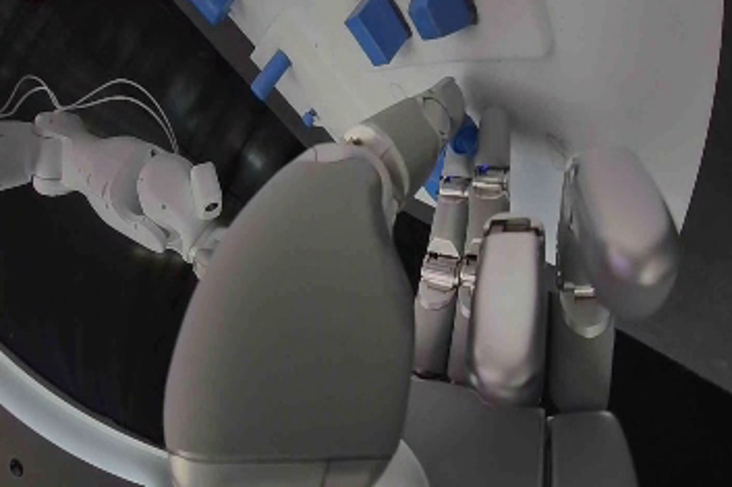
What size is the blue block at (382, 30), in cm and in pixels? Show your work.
Actual size: about 2.3 cm
Edge pixels: (361, 0), (398, 53)
Size in the image = sqrt((398 - 361)^2 + (53 - 0)^2) = 65 px
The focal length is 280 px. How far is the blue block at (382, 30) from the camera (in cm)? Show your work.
Distance = focal length * actual size / size in the image = 280 * 2.3 / 65 = 9.9 cm
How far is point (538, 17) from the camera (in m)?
0.07
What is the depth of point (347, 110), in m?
0.25
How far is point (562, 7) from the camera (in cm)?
6.8
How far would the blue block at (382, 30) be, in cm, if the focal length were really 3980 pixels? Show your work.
Distance = focal length * actual size / size in the image = 3980 * 2.3 / 65 = 140.8 cm
